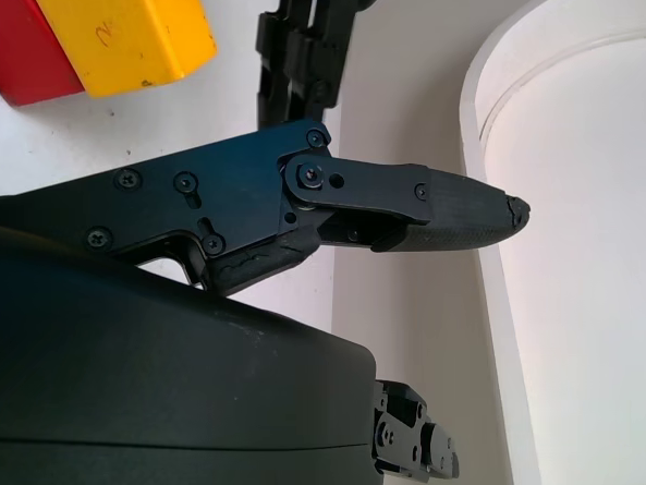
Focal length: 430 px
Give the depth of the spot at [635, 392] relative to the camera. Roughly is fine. 65 centimetres
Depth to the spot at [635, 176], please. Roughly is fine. 81 centimetres
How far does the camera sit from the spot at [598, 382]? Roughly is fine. 67 centimetres
